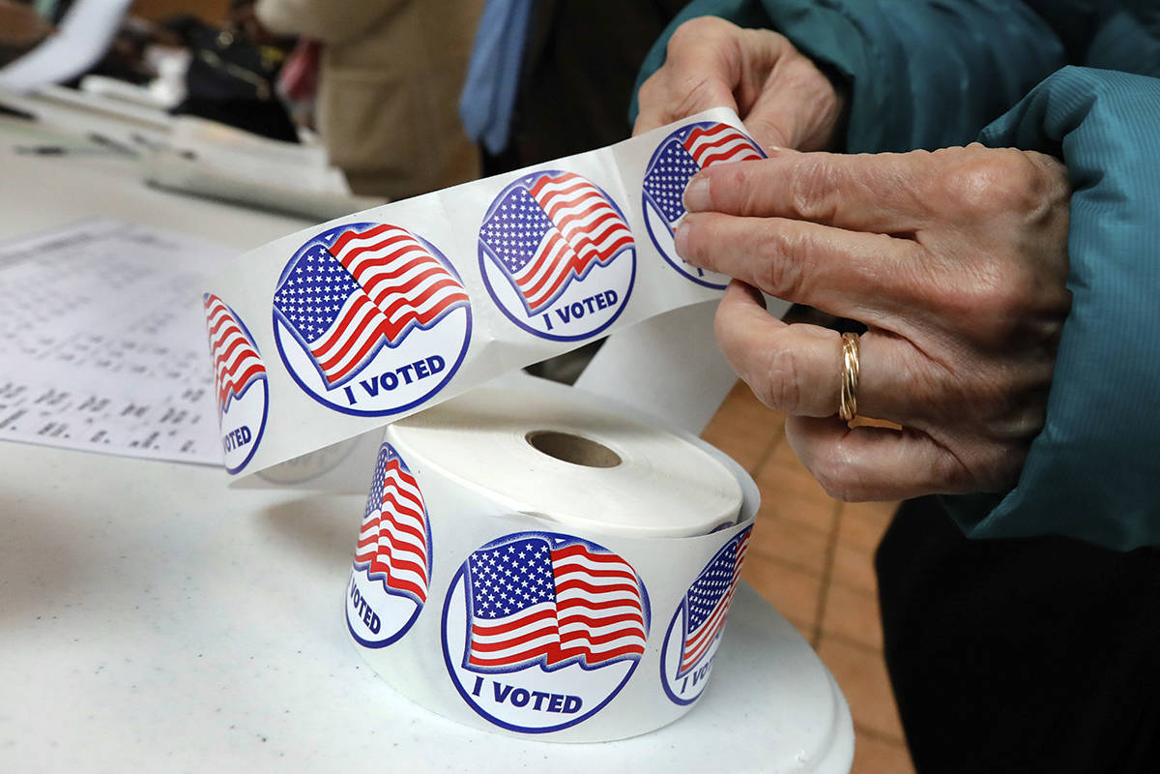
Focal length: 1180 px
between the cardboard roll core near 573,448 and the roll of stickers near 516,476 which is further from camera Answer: the cardboard roll core
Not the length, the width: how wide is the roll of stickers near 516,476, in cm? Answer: about 11.5 cm
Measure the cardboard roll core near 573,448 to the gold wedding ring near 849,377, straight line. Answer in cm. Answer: about 8.5 cm
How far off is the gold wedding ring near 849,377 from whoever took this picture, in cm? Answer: about 26.4 cm
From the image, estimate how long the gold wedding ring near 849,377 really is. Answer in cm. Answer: about 2.0 cm
